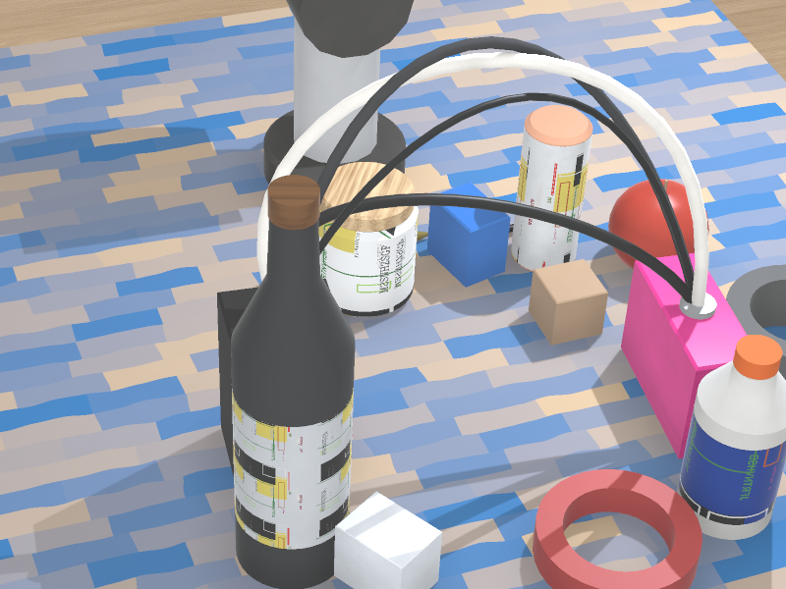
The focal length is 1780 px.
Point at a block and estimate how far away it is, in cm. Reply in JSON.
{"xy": [386, 548], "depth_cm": 114.6}
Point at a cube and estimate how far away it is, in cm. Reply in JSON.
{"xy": [568, 301], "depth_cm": 135.3}
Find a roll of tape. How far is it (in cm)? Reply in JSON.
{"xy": [624, 500], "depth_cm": 123.7}
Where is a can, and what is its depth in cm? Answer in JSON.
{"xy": [551, 184], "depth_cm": 138.3}
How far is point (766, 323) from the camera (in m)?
1.402
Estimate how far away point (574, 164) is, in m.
1.374
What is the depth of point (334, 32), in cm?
138.9
